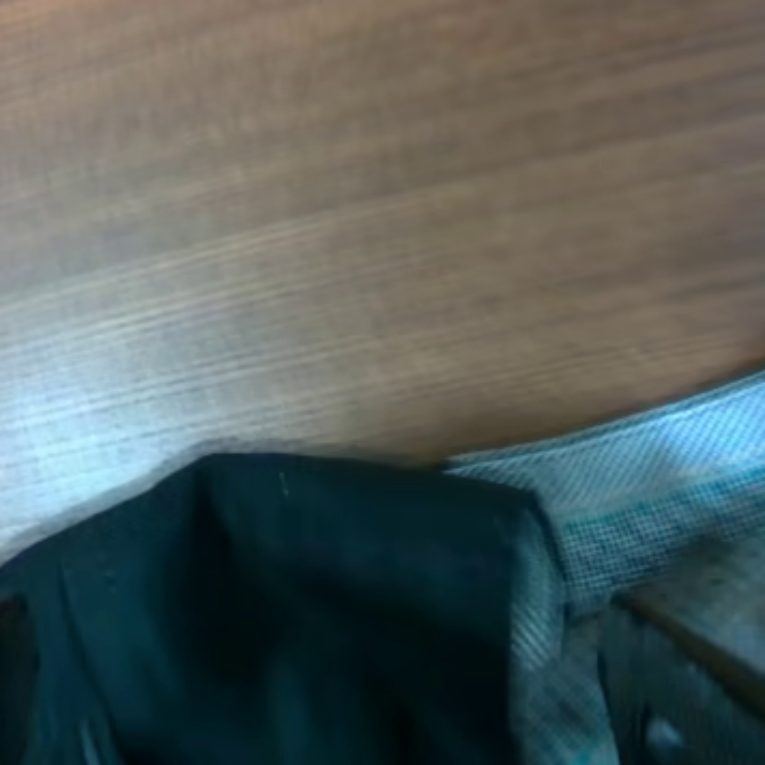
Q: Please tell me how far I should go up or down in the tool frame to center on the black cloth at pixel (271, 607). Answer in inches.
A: Move 2.3in down.
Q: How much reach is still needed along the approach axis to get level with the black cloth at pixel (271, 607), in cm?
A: Roughly 6.4cm ahead of the tips.
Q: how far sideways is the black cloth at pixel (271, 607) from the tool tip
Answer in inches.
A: From here, 0.5in left.
